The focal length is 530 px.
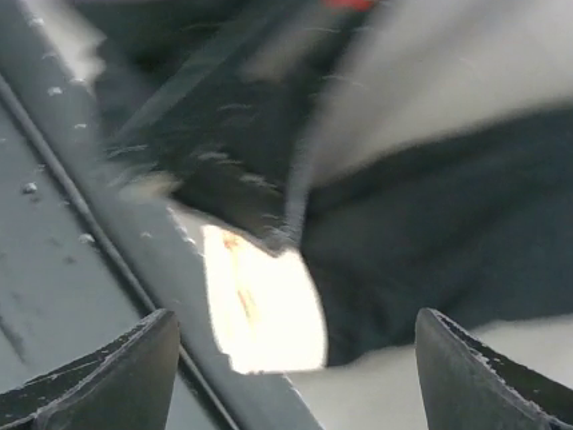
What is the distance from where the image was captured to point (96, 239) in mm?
263

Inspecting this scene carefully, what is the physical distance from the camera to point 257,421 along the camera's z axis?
0.811ft

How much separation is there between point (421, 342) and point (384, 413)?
0.107 meters

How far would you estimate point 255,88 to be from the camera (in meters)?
0.148

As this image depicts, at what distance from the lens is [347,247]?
237mm

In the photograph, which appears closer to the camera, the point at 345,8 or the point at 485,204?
the point at 345,8

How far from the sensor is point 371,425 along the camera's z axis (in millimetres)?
231

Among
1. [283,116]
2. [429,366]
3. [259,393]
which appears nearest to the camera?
[429,366]

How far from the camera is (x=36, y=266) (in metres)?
0.261

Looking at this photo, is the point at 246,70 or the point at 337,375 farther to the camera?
the point at 337,375

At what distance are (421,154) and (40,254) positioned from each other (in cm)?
19.0

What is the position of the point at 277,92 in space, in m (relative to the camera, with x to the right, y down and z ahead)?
(-0.003, -0.037, 0.161)

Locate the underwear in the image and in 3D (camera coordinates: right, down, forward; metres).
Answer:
(524,234), at (0.107, 0.009, 0.230)

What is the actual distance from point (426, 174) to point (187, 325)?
0.136m

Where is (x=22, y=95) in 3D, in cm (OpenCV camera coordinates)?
(-13.7, -6.2, 28.0)

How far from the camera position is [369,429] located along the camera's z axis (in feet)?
0.758

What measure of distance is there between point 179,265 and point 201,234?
21mm

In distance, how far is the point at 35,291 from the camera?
0.850 ft
